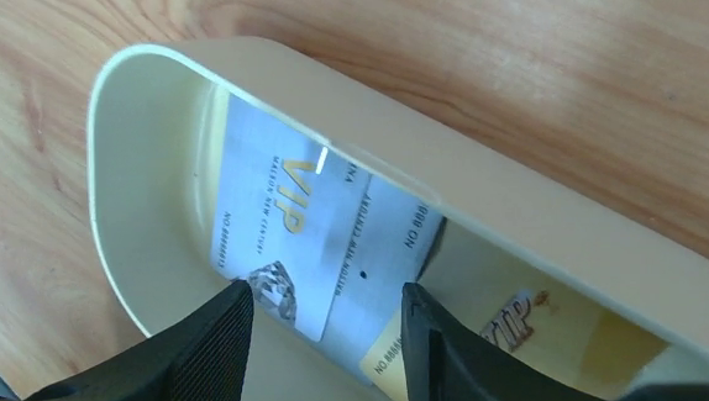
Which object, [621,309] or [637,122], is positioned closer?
[621,309]

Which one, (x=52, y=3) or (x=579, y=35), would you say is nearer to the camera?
(x=579, y=35)

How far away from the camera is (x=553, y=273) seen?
0.089 metres

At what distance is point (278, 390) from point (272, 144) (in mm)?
78

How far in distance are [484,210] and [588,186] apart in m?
0.042

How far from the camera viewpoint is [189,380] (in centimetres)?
8.8

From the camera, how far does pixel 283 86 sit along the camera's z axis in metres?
0.121

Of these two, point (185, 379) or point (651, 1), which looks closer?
point (185, 379)

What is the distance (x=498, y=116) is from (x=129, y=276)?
129 millimetres

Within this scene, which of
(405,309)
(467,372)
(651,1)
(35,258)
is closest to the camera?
(467,372)

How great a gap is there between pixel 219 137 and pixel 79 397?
119 mm

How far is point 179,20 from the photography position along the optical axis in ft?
0.603

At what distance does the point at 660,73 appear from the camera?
4.35 inches

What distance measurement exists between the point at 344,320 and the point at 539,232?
3.42 inches

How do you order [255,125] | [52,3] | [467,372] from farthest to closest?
1. [52,3]
2. [255,125]
3. [467,372]

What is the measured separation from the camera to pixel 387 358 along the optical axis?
0.539 ft

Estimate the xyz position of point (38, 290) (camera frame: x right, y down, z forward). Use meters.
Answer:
(-0.202, 0.058, 0.333)

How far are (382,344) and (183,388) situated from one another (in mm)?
89

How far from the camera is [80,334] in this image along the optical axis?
319mm

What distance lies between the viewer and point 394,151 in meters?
0.107

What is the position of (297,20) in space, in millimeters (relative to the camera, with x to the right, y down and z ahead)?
(-17, -52, 157)

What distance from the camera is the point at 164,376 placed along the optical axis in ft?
0.259

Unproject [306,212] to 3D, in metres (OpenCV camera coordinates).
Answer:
(-0.015, 0.004, 0.162)
